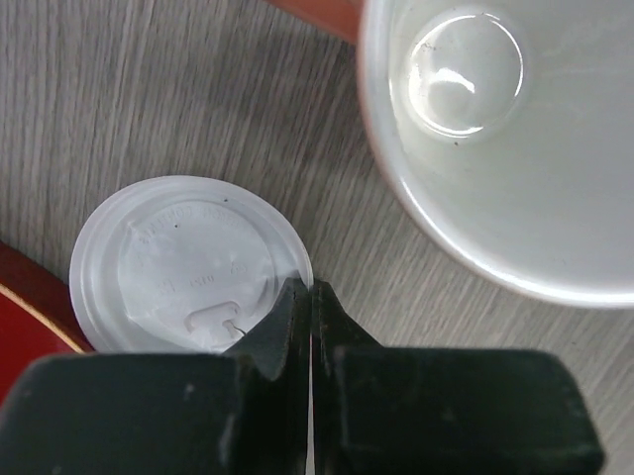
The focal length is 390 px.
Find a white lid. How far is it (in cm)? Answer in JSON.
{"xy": [183, 261], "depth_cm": 15.8}
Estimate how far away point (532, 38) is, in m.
0.112
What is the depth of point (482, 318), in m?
0.155
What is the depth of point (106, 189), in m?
0.146
